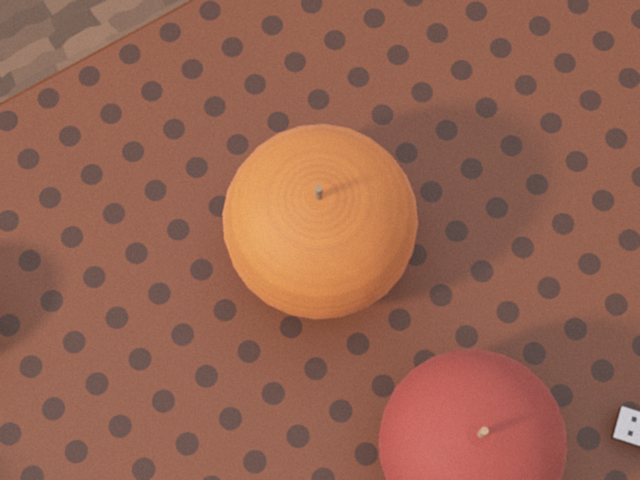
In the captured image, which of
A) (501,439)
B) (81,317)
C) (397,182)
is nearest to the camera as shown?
(501,439)

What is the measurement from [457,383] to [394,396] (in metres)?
0.026

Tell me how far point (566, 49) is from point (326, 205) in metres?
0.141

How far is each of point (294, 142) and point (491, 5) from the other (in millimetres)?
123

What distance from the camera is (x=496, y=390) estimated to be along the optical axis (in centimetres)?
42.4

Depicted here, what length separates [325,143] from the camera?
443 mm

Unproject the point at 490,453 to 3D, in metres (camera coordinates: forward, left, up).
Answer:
(0.416, -0.055, -0.069)

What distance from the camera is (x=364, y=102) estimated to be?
50.9cm

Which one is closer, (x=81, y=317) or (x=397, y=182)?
(x=397, y=182)

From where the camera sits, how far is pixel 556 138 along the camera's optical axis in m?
0.504

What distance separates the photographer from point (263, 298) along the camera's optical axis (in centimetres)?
45.6

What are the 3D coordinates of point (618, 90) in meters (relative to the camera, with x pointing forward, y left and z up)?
(0.509, -0.118, 0.059)

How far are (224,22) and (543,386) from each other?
196 millimetres

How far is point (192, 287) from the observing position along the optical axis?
492 millimetres

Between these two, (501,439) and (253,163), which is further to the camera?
(253,163)

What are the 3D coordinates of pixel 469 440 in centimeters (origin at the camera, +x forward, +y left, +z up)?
(41.7, -4.8, -6.5)

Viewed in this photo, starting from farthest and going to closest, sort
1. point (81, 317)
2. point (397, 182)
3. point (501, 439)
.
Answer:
point (81, 317) > point (397, 182) > point (501, 439)

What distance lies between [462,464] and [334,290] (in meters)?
0.072

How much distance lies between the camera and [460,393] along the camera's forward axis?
0.423 meters

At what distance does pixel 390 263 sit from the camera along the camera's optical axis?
44.4 centimetres

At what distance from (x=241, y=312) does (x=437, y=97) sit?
115mm

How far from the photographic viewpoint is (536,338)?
48.5 centimetres

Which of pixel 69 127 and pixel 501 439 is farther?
pixel 69 127
